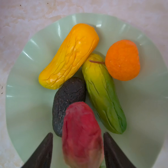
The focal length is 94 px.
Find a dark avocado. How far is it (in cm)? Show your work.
Location: (67, 96)
Opposite edges: (52, 124), (82, 79)
Size in pixels = sqrt((82 - 52)^2 + (124 - 79)^2) = 54 px
Physical size ≈ 8.0 cm
Distance from the camera = focal length * physical size / size in pixels = 94 * 8.0 / 54 = 13.9 cm
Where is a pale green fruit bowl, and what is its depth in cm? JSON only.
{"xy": [16, 87], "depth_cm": 15.2}
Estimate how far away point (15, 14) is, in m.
0.264
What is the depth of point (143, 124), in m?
0.117
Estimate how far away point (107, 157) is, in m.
0.081
